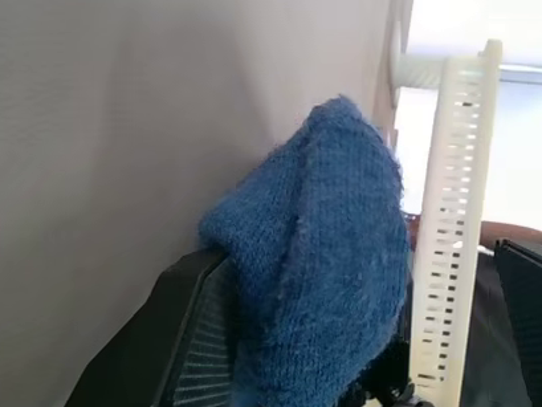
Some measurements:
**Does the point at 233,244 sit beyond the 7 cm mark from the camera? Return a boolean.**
true

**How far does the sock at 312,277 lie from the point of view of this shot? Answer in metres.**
0.098 m

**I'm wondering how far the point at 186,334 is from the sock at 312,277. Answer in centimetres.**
3.2 cm

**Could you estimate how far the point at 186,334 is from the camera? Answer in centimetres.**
7.2 cm

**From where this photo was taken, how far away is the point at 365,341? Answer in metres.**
0.100 m

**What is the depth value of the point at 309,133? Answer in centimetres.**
11.4 cm

